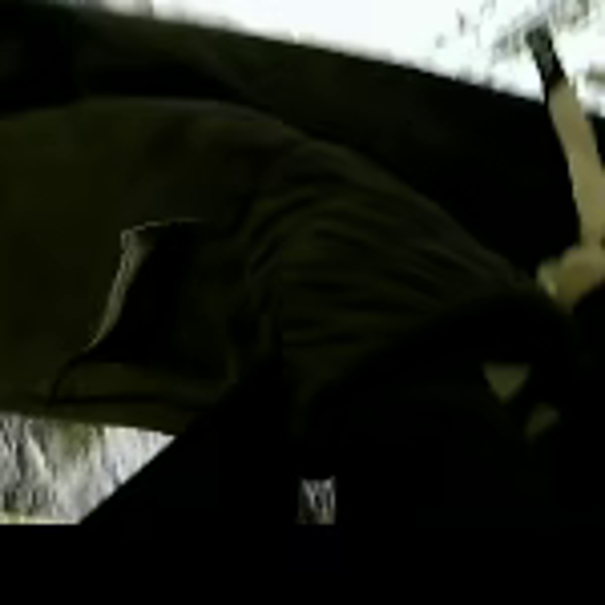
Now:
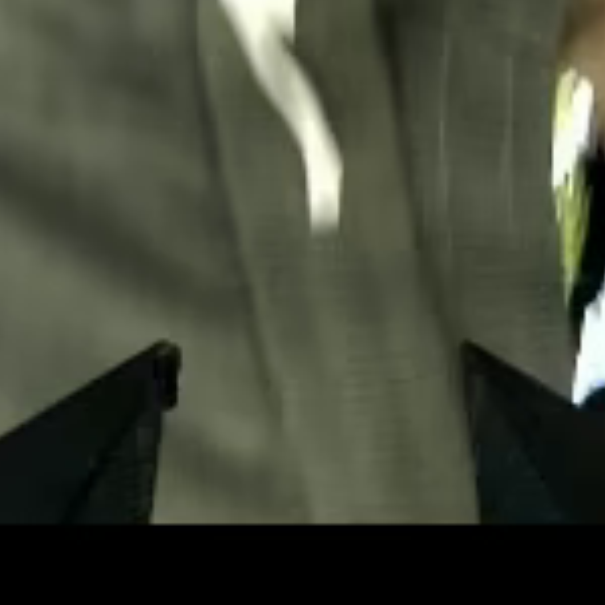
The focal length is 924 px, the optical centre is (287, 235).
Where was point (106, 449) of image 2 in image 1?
on the gripper
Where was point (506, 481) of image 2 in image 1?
on the gripper
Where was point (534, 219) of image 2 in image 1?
out of view
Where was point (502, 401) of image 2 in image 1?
on the gripper
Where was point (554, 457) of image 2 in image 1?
on the gripper
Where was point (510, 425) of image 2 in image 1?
on the gripper
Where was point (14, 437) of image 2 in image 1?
on the gripper
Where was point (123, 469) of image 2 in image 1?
on the gripper
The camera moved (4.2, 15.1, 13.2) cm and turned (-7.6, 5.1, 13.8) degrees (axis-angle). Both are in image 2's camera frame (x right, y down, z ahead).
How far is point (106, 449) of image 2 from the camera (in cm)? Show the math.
Match in image 1: it moves with the camera, so can't triangulate
Depth ≈ 12.5 cm
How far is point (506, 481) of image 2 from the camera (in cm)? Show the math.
Match in image 1: it moves with the camera, so can't triangulate
Depth ≈ 13.9 cm
